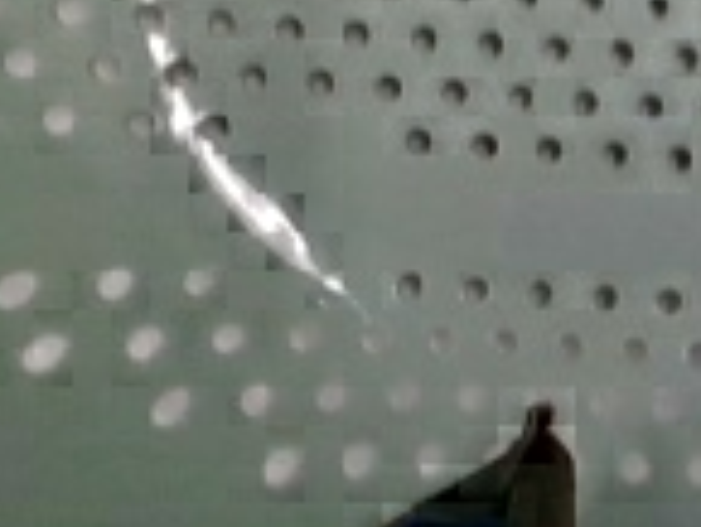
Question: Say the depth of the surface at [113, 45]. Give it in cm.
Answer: 19.4 centimetres

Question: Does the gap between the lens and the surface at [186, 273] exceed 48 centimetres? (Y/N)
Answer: N

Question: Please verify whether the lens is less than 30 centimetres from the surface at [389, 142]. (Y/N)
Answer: Y

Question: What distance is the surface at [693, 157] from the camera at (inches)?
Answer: 7.2 inches

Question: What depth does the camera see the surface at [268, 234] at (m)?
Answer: 0.192 metres

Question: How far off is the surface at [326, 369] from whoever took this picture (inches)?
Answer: 7.6 inches

